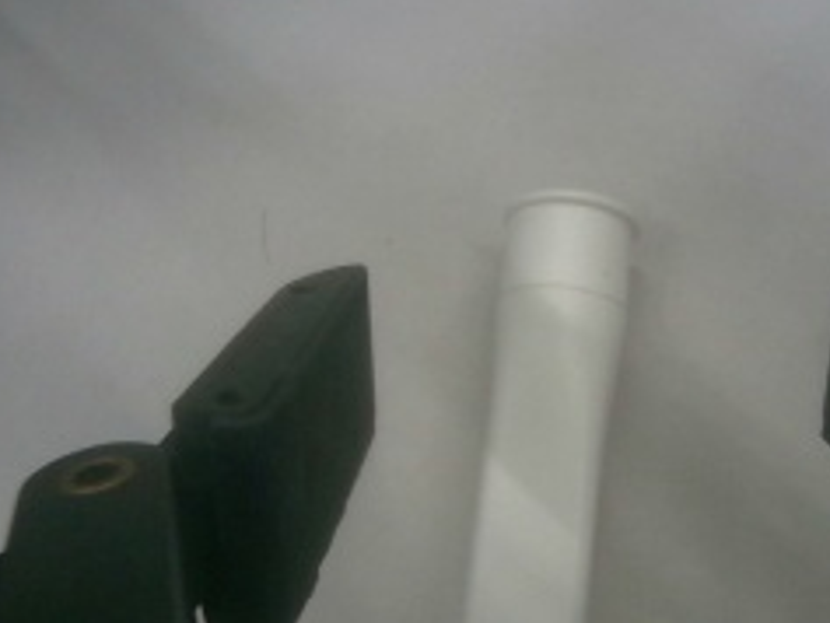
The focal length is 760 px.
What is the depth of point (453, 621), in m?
0.14
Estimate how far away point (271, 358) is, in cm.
7.4
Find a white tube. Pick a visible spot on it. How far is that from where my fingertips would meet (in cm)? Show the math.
Where the fingertips would meet: pixel (591, 307), depth ≈ 11.2 cm
White tube: pixel (565, 267), depth ≈ 13.4 cm
Ahead = object depth - fingertip depth = 13.4 - 11.2 = 2.2 cm
Right of the fingertips ≈ -0.3 cm
Down from the fingertips ≈ -0.6 cm
Distance = √(ahead² + right² + down²) = √(2.2² + (-0.3)² + (-0.6)²) = 2.3 cm
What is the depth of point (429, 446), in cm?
14.8
